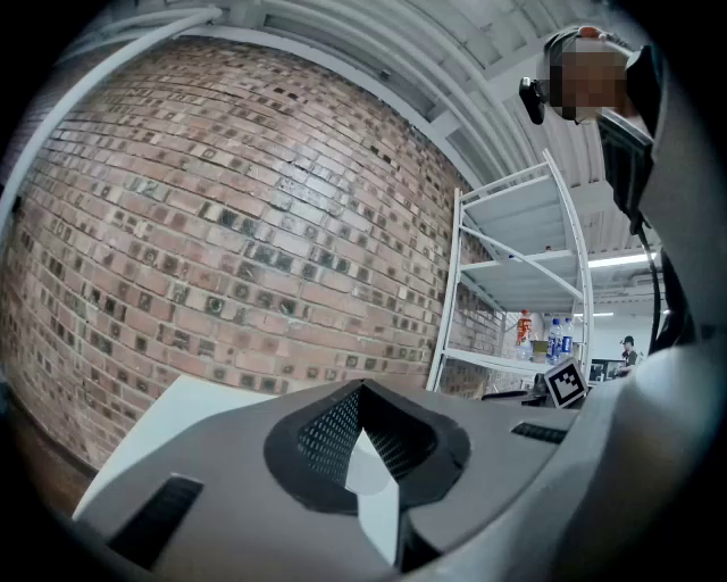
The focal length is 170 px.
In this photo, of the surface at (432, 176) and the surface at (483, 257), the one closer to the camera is the surface at (432, 176).
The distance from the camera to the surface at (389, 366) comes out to six hundred fifty-one millimetres.
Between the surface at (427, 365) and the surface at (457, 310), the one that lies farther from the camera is the surface at (457, 310).
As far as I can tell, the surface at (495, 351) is one thousand two hundred eighty-seven millimetres from the camera.
